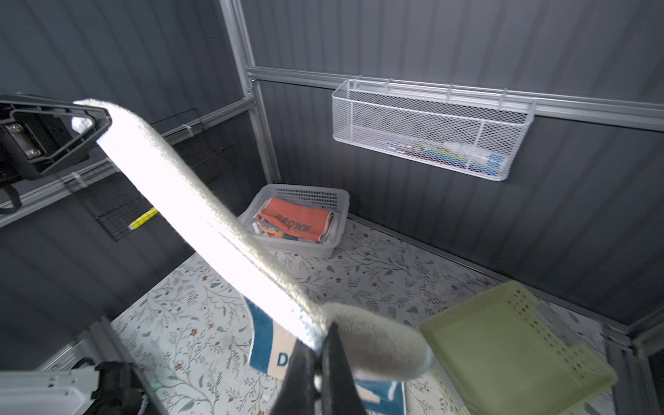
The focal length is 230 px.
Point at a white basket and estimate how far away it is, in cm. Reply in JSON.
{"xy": [443, 130], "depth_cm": 47.5}
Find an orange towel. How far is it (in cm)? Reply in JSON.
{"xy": [303, 222], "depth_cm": 81.0}
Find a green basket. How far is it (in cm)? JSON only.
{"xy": [517, 365], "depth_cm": 51.2}
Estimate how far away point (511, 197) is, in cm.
56.5
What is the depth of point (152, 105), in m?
0.650
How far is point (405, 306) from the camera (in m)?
0.634
